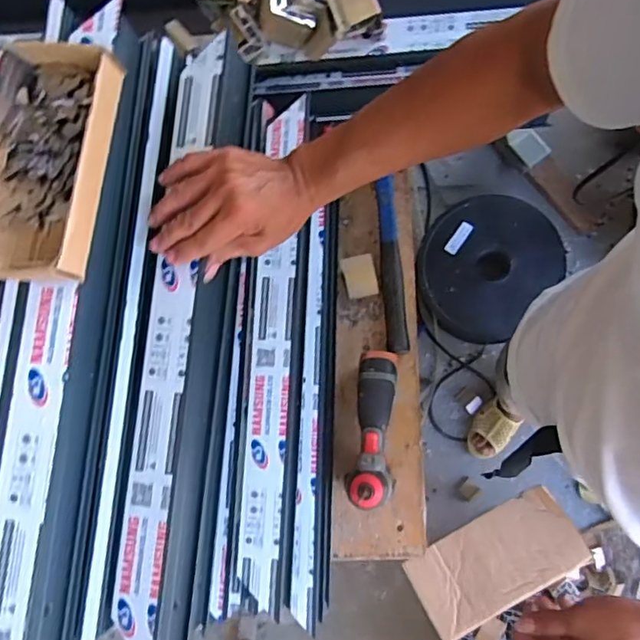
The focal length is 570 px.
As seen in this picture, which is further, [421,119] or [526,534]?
[526,534]

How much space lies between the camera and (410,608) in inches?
52.66

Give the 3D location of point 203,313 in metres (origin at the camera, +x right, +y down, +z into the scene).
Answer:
(-0.122, -0.006, 0.619)

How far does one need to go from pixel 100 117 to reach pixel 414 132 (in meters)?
0.263

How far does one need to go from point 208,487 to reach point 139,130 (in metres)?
0.364

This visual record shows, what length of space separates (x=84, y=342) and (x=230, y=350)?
14.0 centimetres

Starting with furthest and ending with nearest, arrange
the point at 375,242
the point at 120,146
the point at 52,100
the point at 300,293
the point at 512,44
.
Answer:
the point at 375,242 > the point at 300,293 > the point at 120,146 > the point at 52,100 > the point at 512,44

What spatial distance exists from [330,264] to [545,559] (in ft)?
2.528

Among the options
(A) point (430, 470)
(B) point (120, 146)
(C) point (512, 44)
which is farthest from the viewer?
(A) point (430, 470)

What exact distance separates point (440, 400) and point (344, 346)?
0.669 metres

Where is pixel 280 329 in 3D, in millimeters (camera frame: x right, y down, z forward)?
(-41, 11, 622)

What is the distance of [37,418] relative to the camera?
47.4cm

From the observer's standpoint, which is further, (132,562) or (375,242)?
(375,242)

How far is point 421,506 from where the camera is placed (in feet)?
2.355

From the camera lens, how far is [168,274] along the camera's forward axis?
534 millimetres

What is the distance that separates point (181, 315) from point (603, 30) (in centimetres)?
38.7

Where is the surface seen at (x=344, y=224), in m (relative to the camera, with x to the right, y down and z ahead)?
(0.038, -0.135, 0.816)

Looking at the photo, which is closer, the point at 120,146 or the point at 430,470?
the point at 120,146

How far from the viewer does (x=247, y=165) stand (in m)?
0.513

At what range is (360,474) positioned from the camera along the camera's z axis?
0.632m

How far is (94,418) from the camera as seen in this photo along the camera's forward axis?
22.37 inches

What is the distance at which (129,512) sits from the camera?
495 millimetres

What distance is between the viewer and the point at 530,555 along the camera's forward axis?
106.2 cm
